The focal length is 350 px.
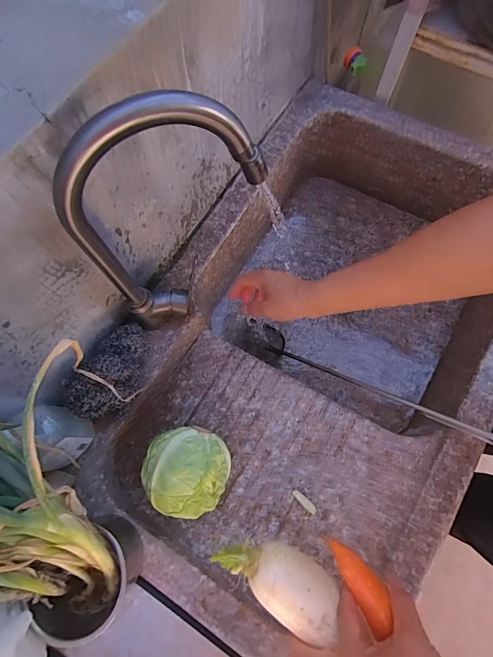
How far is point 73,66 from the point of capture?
0.291m

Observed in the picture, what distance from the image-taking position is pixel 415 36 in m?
0.566

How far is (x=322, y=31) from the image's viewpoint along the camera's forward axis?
0.630 metres

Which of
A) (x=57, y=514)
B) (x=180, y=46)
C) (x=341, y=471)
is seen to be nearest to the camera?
(x=57, y=514)

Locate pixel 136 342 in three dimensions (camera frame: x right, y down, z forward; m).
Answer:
(-0.155, 0.020, 0.496)

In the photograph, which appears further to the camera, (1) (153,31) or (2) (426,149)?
(2) (426,149)

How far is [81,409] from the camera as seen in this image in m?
0.450

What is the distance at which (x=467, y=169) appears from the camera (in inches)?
24.50

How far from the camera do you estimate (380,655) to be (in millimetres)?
276

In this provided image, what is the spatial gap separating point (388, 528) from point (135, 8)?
2.060ft

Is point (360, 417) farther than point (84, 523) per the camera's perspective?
Yes

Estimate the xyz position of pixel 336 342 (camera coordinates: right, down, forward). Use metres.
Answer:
(0.180, 0.028, 0.702)

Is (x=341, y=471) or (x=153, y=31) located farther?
(x=341, y=471)

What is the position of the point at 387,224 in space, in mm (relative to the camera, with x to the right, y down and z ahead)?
(311, -229, 776)

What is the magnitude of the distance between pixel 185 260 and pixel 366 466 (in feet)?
1.364

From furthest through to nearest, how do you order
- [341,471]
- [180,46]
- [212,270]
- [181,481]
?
[212,270]
[341,471]
[181,481]
[180,46]

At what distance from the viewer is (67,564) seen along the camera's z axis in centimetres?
37.3

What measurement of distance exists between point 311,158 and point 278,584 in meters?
0.747

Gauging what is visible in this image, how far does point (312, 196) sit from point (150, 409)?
1.892 ft

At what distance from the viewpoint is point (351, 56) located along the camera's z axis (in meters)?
0.705

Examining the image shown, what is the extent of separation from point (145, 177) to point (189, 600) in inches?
20.52

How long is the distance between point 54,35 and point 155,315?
31.4 cm

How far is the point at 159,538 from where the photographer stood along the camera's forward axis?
46.6 cm
